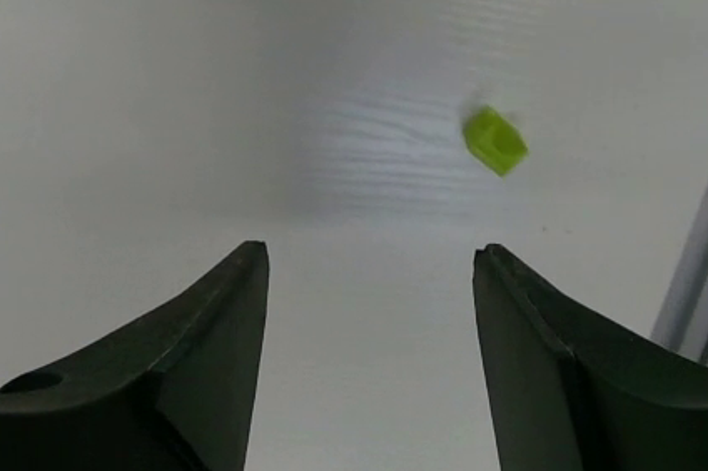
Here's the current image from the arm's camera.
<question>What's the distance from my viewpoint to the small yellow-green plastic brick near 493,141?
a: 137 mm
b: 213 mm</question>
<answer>b</answer>
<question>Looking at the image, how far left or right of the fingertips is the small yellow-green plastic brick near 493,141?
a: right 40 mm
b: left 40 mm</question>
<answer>a</answer>
